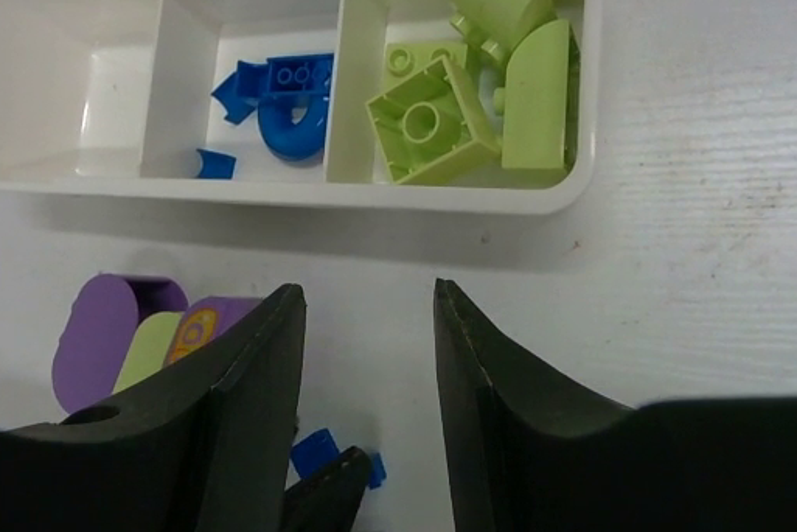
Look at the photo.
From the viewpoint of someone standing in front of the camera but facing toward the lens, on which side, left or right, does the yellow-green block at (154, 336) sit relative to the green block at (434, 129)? right
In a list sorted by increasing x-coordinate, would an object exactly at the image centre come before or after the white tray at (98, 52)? after
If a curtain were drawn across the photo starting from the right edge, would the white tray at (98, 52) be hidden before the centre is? no
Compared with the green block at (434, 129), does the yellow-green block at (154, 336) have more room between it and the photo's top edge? yes
